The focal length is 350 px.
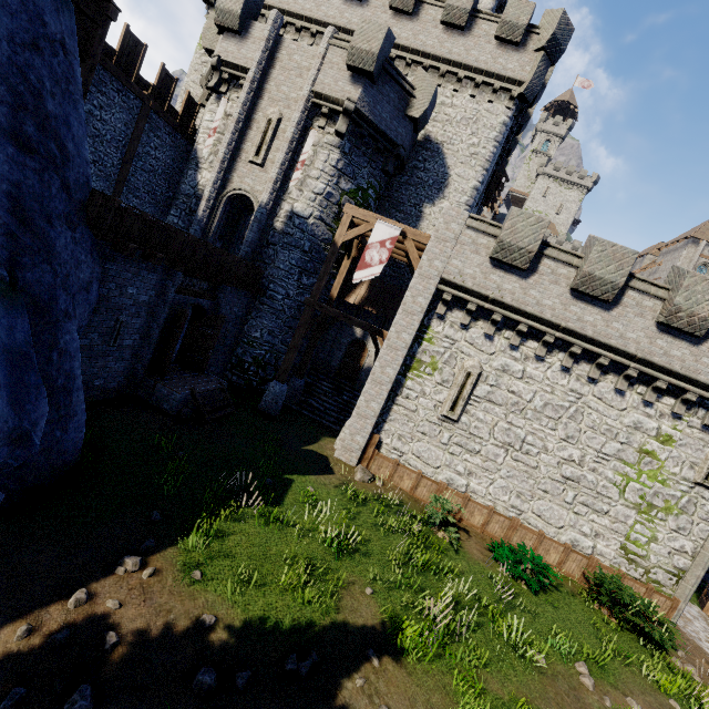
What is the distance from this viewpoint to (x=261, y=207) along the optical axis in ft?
55.1

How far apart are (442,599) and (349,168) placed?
17.5m

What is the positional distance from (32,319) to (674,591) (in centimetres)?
2089

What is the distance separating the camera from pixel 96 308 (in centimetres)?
965

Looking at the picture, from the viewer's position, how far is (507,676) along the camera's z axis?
7664 mm

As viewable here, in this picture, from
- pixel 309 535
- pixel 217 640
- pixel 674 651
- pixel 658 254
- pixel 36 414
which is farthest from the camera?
pixel 658 254

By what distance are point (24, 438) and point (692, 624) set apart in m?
22.5

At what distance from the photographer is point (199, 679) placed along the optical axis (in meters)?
5.12

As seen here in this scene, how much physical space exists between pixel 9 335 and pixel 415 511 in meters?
12.3

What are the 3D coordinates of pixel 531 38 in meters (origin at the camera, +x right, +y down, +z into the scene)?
(9.13, -16.34, 18.31)

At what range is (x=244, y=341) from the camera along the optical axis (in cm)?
1780

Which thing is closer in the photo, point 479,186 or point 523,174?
point 479,186

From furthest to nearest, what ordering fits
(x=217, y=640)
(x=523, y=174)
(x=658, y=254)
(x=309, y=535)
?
(x=523, y=174) → (x=658, y=254) → (x=309, y=535) → (x=217, y=640)

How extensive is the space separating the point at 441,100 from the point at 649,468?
66.4ft

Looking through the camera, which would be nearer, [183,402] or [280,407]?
[183,402]

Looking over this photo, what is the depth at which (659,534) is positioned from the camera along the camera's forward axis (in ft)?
42.2

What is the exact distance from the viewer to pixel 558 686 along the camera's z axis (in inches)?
315

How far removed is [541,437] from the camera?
1352cm

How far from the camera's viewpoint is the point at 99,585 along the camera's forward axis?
18.7 feet

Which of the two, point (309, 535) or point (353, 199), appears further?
point (353, 199)

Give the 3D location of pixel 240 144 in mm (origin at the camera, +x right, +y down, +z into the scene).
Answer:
(-5590, -10336, 17453)

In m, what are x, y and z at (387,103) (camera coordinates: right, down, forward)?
(1.55, -11.87, 16.77)

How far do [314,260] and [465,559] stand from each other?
14218 millimetres
